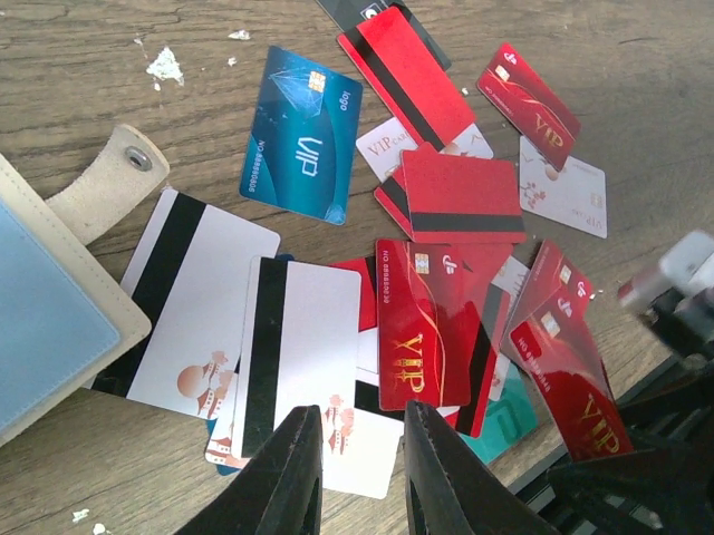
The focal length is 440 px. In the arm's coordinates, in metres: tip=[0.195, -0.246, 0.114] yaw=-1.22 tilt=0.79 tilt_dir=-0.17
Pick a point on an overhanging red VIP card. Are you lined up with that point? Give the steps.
Overhanging red VIP card: pixel (553, 342)
Where the gripper would land, going straight down: (255, 403)
Gap right in the image ≈ 0.130 m
Gap up in the image ≈ 0.026 m
Image right, in the arm's axes = (cos(yaw), sin(yaw)) = (cos(-1.22), sin(-1.22)) = (0.344, -0.939)
Image up, in the arm's axes = (-sin(yaw), cos(yaw)) = (0.939, 0.344)
Move = gap right × image right + gap up × image up = 0.130 × (0.344, -0.939) + 0.026 × (0.939, 0.344) = (0.069, -0.113) m
Target = tip + move = (0.195, -0.246) + (0.069, -0.113) = (0.264, -0.359) m
Distance to move = √(0.069² + (-0.113)²) = 0.132 m
Lined up (within 0.02 m)? 0.132 ≥ 0.02, so no
